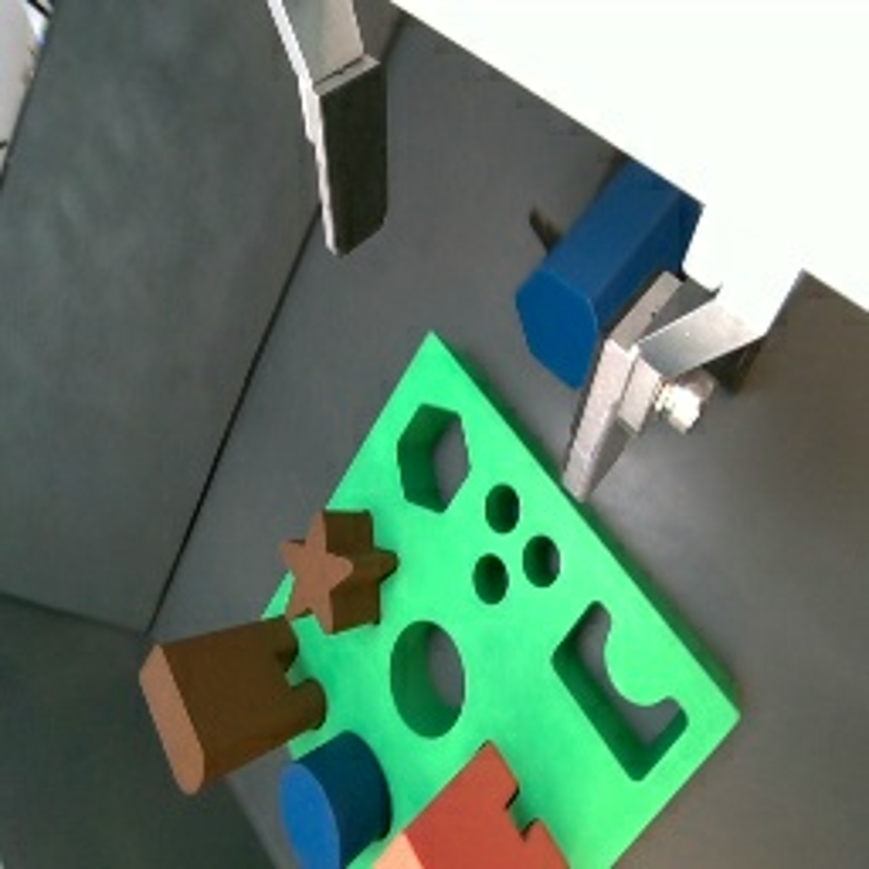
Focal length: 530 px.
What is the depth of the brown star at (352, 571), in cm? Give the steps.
Physical span ≈ 6.0 cm
Edge pixels: (293, 571), (392, 571)
Span in the image = 392 - 293 = 99 px
Depth = focal length * physical span / span in the image = 530 * 6.0 / 99 = 32.1 cm
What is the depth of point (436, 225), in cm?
40.2
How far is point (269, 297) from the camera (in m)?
0.461
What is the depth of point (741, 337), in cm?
8.8
